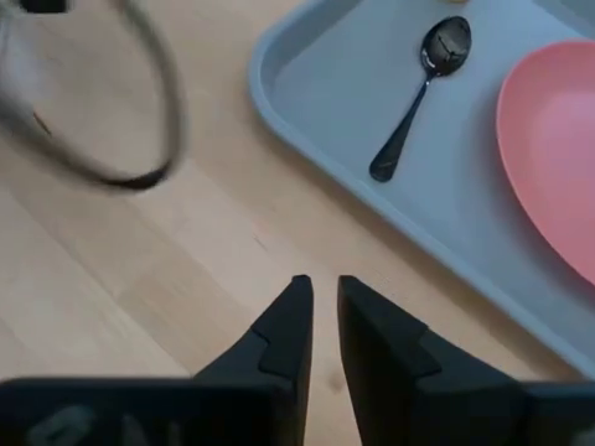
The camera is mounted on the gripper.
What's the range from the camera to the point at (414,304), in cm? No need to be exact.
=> In this image, the depth of the point at (414,304) is roughly 26 centimeters.
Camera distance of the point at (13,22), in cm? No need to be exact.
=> Along the camera's viewing axis, the point at (13,22) is 29 centimeters out.
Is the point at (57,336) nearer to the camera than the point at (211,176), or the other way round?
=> Between the point at (211,176) and the point at (57,336), the lens is nearest to the point at (57,336).
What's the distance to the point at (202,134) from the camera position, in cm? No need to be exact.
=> The camera is separated from the point at (202,134) by 28 centimeters.
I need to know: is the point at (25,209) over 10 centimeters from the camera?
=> yep
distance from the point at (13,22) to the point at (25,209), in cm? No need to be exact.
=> The point at (25,209) lies at a distance from the point at (13,22) of about 15 centimeters.
